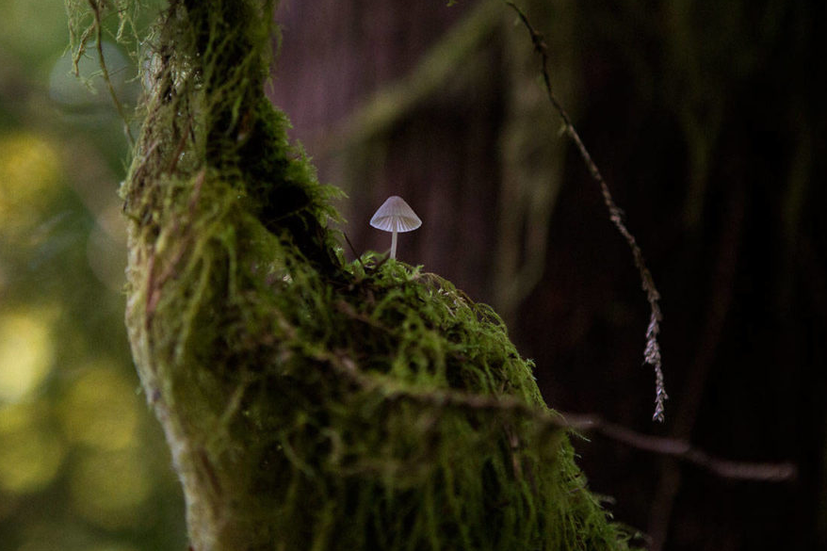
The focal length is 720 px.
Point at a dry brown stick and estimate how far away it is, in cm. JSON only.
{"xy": [684, 451], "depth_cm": 16.3}
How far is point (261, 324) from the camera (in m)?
0.193
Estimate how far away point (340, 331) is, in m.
0.205
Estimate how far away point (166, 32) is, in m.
0.230
